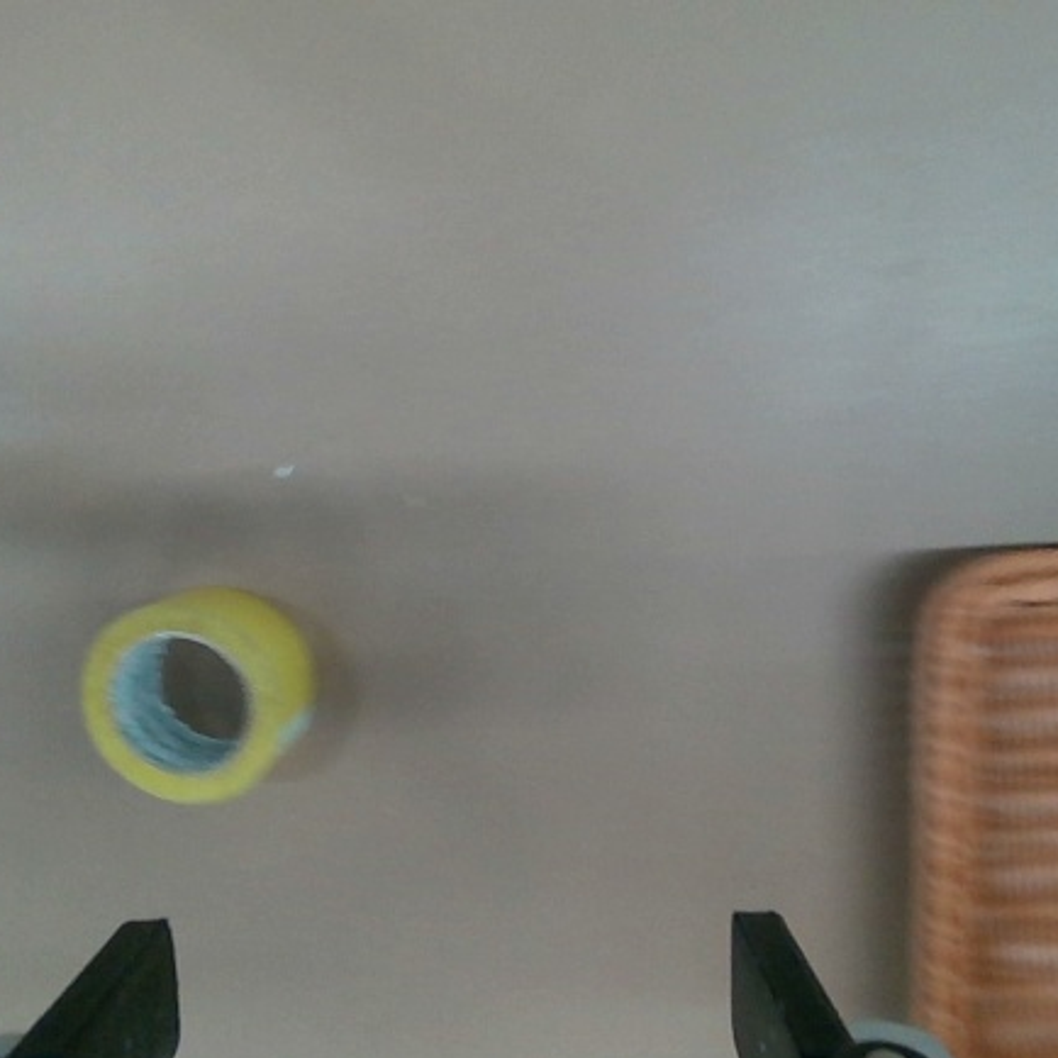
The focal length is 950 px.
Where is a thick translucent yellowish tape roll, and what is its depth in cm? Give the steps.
Position in the image: (184, 766)
Endpoints: (116, 769), (274, 611)
Span in the image = sqrt((274 - 116)^2 + (769 - 611)^2) = 223 px
Physical span ≈ 11.6 cm
Depth = focal length * physical span / span in the image = 950 * 11.6 / 223 = 49.4 cm
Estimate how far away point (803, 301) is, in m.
0.445
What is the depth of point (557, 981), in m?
0.531
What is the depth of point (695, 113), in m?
0.436
